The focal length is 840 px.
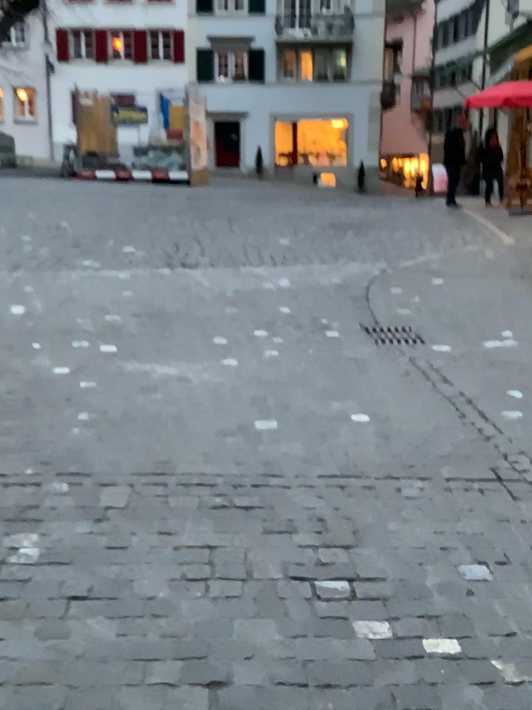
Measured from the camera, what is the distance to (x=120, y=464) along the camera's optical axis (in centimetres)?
352

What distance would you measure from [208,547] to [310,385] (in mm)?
1885

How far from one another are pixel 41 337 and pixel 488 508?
2.86 meters

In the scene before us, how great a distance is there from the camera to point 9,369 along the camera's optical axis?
4516 mm

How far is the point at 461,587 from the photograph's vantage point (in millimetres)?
2604

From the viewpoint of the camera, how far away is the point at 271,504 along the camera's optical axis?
3168mm

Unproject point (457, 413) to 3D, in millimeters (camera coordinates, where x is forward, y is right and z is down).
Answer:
(4276, 967, 292)

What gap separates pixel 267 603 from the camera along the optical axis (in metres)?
2.47

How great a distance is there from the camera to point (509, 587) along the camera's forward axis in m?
2.61

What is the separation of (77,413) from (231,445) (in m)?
0.84

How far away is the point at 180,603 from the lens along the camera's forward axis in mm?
2450

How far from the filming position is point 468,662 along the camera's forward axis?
2.22 m

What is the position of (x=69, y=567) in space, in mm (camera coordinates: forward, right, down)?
(2631, -603, 649)

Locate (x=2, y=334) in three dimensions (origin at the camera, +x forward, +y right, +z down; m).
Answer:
(4.92, -1.55, -0.12)

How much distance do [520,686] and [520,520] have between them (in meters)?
1.02

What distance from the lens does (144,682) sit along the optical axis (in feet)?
6.82
